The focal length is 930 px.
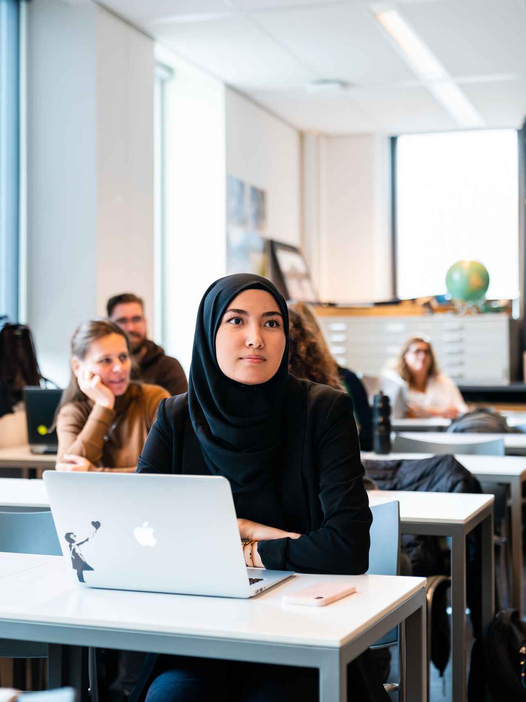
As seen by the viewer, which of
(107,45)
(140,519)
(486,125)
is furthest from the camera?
(486,125)

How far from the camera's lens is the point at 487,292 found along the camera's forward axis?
8.55 meters

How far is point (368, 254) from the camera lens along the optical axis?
924cm

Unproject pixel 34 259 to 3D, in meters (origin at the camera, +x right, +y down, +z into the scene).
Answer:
(-1.43, -0.58, 5.84)

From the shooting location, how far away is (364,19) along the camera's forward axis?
596 centimetres

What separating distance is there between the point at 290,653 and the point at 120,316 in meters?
3.50

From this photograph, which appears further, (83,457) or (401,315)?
(401,315)

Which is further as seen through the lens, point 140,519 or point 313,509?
point 313,509

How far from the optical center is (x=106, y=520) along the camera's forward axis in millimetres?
1540

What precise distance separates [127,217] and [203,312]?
4.29m

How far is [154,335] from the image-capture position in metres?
7.07

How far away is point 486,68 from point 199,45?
7.16ft

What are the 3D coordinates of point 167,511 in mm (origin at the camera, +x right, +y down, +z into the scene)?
(-154, 257, 1490)

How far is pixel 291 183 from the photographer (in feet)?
29.4

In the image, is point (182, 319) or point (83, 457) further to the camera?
point (182, 319)

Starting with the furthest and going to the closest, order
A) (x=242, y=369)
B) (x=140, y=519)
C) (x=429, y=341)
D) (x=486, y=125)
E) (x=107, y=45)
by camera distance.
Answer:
1. (x=486, y=125)
2. (x=429, y=341)
3. (x=107, y=45)
4. (x=242, y=369)
5. (x=140, y=519)

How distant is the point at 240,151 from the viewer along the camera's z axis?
7.78m

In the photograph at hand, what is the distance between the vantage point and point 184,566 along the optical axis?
153cm

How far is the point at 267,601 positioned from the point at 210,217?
6.19 meters

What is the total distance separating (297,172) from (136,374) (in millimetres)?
5284

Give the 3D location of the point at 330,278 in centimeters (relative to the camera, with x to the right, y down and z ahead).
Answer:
(68, -73, 934)

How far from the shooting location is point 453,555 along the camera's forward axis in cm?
237

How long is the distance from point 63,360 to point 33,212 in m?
0.96
